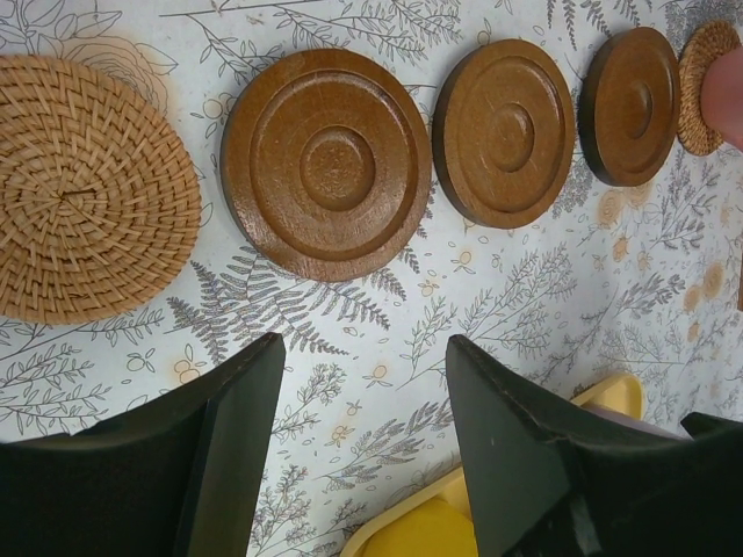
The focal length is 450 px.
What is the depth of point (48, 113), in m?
0.161
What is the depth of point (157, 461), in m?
0.064
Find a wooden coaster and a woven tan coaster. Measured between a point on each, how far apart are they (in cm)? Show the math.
Wooden coaster: at (326, 161), depth ~ 22.0 cm
Woven tan coaster: at (101, 200), depth ~ 17.4 cm
Gap across the image ~ 8.7 cm
Depth gap = 22.0 - 17.4 = 4.6 cm
Total distance = sqrt(gap across the image**2 + depth gap**2) = sqrt(8.7**2 + 4.6**2) = 9.8 cm
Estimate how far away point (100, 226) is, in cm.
17.6
